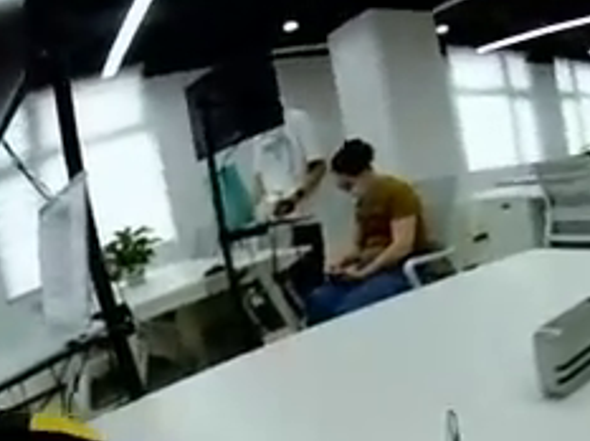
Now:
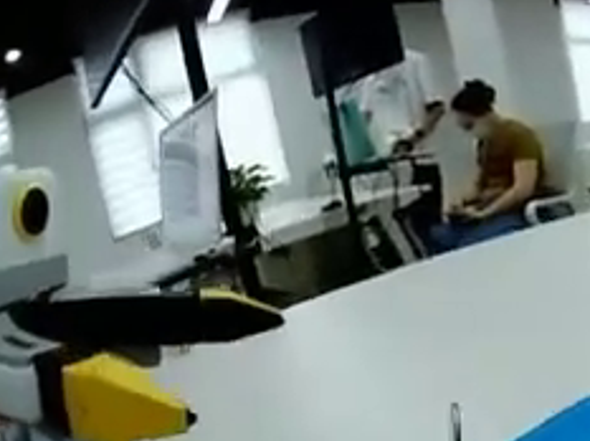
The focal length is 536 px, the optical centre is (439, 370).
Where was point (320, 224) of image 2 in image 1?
[202, 289]
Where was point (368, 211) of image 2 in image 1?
[249, 274]
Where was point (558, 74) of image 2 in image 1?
[444, 125]
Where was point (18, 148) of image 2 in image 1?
out of view
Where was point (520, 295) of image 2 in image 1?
[374, 375]
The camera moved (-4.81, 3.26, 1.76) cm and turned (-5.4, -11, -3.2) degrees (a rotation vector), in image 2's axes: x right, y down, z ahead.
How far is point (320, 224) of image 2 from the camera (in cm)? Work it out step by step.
Match in image 1: (202, 289)
Lens distortion: too large to triangulate
Depth ≈ 206.5 cm
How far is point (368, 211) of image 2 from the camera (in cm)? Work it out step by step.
Match in image 1: (249, 274)
Lens distortion: too large to triangulate
Depth ≈ 213.3 cm
